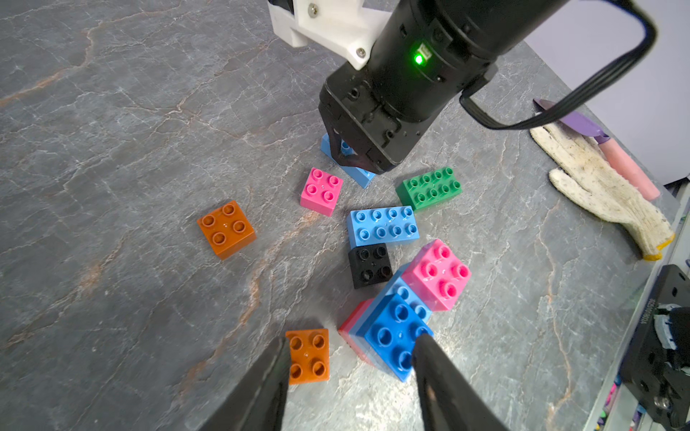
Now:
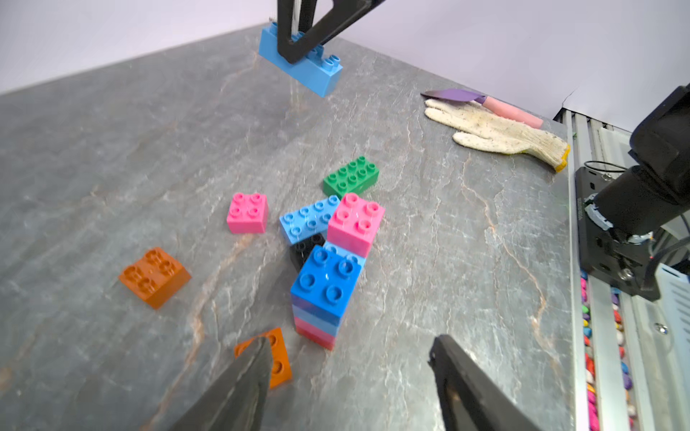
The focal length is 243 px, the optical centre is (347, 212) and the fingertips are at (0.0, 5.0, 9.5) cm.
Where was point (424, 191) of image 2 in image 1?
[496, 229]
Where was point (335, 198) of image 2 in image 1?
[410, 210]
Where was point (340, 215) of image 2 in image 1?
[428, 267]
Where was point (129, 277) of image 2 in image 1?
[205, 223]
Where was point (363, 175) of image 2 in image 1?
[444, 192]
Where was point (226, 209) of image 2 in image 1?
[301, 178]
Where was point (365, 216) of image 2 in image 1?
[451, 277]
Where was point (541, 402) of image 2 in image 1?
out of view
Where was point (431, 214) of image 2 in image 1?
[494, 259]
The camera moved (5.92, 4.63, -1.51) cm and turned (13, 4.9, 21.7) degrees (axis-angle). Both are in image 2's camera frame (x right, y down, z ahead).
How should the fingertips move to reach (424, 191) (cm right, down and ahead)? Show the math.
In image 1: (496, 229)
Lens distortion: small
Corrected for the turn = (496, 229) rotated by (-13, -4.9, -21.7) degrees = (477, 231)
Parallax in x = 477 - 424 = 53 px
Pixels from centre = 477 - 347 = 130 px
Depth = (focal length * move right - pixels from centre * move ahead) / parallax = (243 * 5.92 - 130 * (-1.51)) / 53 = (1438.56 - (-196.3)) / 53 = 1634.86 / 53 = 30.8 cm
Right of the camera ~ 9.7 cm
Down from the camera ~ -2.4 cm
From the fingertips = (right, down, depth) - fingertips = (9.7, -2.4, 30.8) - (0.0, 5.0, 9.5) = (9.7, -7.4, 21.3) cm
Would closing now pinch that exact spot? no
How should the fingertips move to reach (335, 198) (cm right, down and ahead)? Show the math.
In image 1: (410, 210)
Lens distortion: small
Corrected for the turn = (410, 210) rotated by (-13, -4.9, -21.7) degrees = (395, 245)
Parallax in x = 395 - 335 = 60 px
Pixels from centre = 395 - 347 = 48 px
Depth = (focal length * move right - pixels from centre * move ahead) / parallax = (243 * 5.92 - 48 * (-1.51)) / 60 = (1438.56 - (-72.48)) / 60 = 1511.04 / 60 = 25.2 cm
Right of the camera = (x - centre x) * depth / focal length = (335 - 347) * 25.2 / 243 = -1.2 cm
Down from the camera = (y - centre y) * depth / focal length = (198 - 212) * 25.2 / 243 = -1.5 cm
From the fingertips = (right, down, depth) - fingertips = (-1.2, -1.5, 25.2) - (0.0, 5.0, 9.5) = (-1.2, -6.5, 15.7) cm
Would closing now pinch that exact spot? no
